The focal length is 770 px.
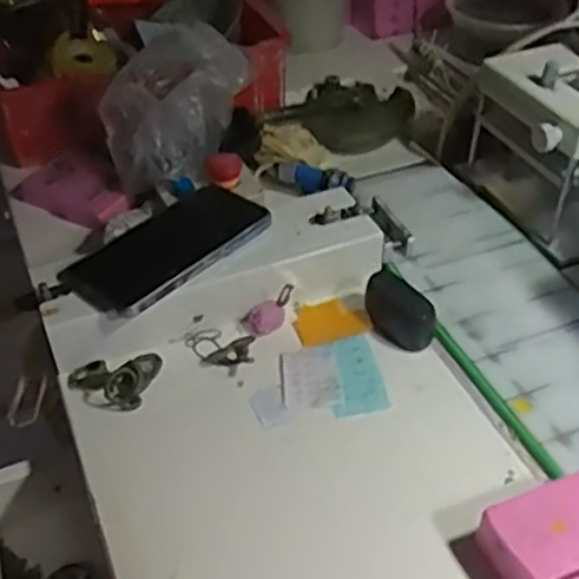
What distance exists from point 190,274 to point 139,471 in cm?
14.2

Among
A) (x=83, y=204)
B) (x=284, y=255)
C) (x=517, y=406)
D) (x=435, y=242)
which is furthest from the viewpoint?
(x=83, y=204)

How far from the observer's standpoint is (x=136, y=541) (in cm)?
44.2

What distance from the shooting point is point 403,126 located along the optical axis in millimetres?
757

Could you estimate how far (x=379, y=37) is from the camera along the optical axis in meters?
0.949

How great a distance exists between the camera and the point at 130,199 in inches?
26.58

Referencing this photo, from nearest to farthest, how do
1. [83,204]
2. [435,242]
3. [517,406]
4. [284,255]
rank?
1. [517,406]
2. [284,255]
3. [435,242]
4. [83,204]

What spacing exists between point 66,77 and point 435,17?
48.5 centimetres

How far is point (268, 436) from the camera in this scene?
0.492m

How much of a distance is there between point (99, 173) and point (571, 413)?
0.450 meters

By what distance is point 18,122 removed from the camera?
72.3 centimetres

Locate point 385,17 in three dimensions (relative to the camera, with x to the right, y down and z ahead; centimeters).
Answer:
(11.4, -32.6, 93.6)

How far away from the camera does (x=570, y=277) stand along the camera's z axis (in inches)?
24.16

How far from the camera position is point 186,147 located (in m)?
0.640

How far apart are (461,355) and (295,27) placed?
512 mm

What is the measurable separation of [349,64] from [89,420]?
1.985ft

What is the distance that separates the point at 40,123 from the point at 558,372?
0.523 meters

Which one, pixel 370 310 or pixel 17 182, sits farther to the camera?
pixel 17 182

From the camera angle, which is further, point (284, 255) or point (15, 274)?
point (15, 274)

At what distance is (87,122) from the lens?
0.772 m

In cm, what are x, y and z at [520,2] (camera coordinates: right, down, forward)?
(27.0, -33.5, 91.6)

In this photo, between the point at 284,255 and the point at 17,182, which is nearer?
the point at 284,255

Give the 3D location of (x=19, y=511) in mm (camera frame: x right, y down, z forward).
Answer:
(-194, 159, 547)
